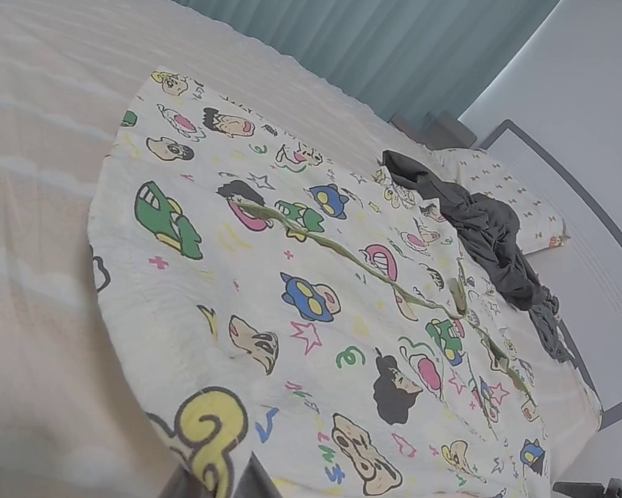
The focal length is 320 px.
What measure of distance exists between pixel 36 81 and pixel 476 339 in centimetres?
54.2

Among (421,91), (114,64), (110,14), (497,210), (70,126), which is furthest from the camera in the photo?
(421,91)

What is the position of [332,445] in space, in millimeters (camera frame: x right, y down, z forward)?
(14, 91, 136)

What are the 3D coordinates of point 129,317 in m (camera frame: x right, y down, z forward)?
(-0.055, 0.021, 0.085)

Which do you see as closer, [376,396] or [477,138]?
[376,396]

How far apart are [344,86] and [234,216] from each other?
1666 millimetres

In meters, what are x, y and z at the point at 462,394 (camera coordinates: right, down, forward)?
(0.146, 0.127, 0.273)

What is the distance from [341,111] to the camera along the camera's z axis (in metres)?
0.885

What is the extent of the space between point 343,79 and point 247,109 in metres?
1.407

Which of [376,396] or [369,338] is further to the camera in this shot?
[369,338]

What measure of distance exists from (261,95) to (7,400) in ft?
1.885

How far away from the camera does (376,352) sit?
0.750ft

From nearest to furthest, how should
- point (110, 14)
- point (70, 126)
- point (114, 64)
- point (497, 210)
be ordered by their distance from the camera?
1. point (70, 126)
2. point (114, 64)
3. point (110, 14)
4. point (497, 210)

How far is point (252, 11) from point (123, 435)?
5.218ft

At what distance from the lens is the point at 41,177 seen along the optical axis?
0.476ft

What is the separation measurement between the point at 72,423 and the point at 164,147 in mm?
220

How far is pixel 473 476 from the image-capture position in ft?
0.709

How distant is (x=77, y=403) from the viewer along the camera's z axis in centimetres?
8.8

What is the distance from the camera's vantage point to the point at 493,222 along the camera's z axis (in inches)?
28.77

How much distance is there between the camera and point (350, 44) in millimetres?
1465

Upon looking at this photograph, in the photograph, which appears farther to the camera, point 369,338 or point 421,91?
point 421,91

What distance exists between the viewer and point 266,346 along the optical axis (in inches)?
6.31

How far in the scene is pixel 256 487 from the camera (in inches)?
2.19
